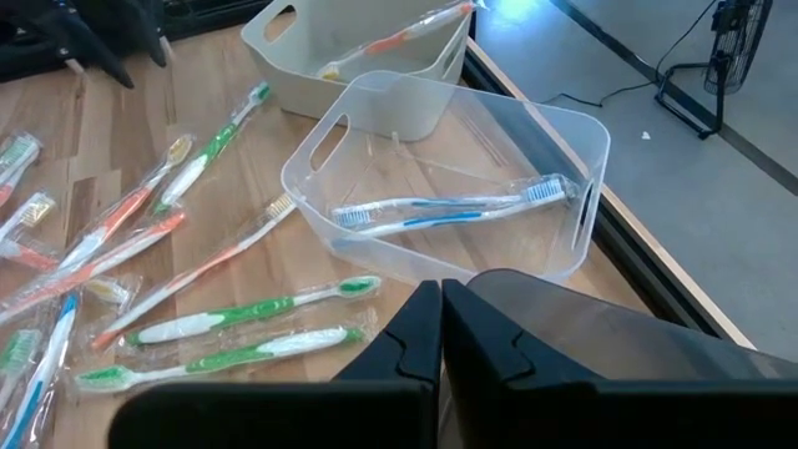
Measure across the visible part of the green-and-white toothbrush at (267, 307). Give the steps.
True size: about 18.6 cm
Edge pixels: (126, 341), (381, 280)
Apparent size = sqrt((381 - 126)^2 + (341 - 280)^2) = 262 px
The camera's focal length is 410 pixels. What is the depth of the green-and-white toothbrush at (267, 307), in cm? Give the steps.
Distance = focal length * true size / apparent size = 410 * 18.6 / 262 = 29.1 cm
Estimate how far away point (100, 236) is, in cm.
33.4
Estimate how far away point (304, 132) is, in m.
0.41
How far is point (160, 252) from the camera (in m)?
0.33
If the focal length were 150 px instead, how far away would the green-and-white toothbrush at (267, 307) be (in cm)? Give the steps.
Distance = focal length * true size / apparent size = 150 * 18.6 / 262 = 10.6 cm
